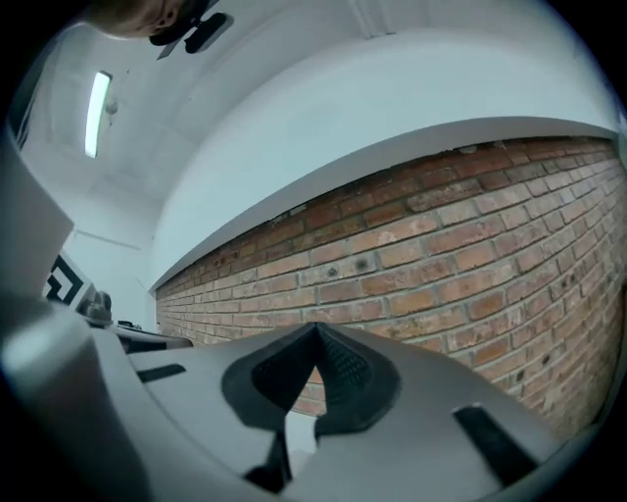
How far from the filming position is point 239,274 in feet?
2.024

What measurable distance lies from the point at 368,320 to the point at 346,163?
399 millimetres

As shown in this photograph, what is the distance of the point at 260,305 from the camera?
519 mm

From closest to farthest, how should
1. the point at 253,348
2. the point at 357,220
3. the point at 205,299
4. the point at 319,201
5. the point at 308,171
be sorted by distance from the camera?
1. the point at 253,348
2. the point at 308,171
3. the point at 357,220
4. the point at 319,201
5. the point at 205,299

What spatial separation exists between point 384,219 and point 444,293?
0.797 feet

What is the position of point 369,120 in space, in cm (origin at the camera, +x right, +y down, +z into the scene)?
(14.1, -33.7, 29.5)

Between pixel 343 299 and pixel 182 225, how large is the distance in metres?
1.021

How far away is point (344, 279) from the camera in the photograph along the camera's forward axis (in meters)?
0.400

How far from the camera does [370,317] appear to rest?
1.121 ft

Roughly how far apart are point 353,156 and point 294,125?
0.266 meters

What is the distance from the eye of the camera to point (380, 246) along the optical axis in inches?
14.66

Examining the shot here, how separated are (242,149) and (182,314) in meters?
1.265

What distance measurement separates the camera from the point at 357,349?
6.7 cm

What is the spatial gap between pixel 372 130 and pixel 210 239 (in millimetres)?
716

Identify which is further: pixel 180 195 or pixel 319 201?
pixel 180 195

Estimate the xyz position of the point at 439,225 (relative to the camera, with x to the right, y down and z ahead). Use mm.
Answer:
(317, -67, 311)

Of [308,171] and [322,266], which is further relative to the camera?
[322,266]

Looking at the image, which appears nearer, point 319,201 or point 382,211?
point 382,211

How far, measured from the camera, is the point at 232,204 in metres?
0.493

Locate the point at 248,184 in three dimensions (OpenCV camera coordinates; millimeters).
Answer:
(-234, -232, 469)

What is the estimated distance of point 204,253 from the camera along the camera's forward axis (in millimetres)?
710

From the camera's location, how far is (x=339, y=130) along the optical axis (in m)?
0.332

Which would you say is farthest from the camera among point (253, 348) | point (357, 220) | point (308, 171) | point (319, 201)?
point (319, 201)
